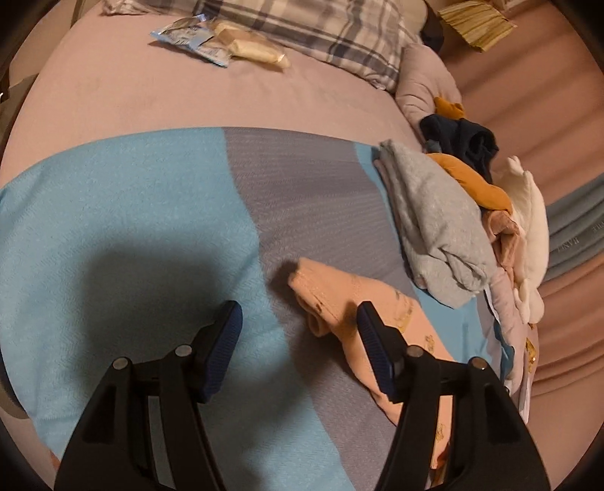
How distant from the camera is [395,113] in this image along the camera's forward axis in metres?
0.484

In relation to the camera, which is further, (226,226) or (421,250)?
(421,250)

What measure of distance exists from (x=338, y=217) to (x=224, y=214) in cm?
9.5

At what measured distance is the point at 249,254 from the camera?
0.416 ft

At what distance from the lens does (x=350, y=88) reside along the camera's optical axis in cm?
37.1

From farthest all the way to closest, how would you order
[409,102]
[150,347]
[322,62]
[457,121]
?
[409,102], [457,121], [322,62], [150,347]

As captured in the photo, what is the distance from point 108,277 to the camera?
0.256 feet

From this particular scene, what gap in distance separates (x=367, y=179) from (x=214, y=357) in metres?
0.231

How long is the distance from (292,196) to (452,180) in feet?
0.798

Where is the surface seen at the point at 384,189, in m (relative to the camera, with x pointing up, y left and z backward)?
(0.068, -0.097, -0.258)

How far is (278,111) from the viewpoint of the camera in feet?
0.652

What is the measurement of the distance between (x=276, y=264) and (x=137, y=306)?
0.081 metres

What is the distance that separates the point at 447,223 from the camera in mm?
211

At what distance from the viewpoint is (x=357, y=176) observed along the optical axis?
23.0 centimetres

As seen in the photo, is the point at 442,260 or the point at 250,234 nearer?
the point at 250,234

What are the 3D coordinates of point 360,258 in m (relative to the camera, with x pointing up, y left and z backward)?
(-0.009, -0.047, -0.184)

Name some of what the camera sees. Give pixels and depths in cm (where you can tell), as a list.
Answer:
- plaid pillow (321,34)
- grey garment (438,219): 21.2 cm

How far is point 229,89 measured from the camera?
171 mm
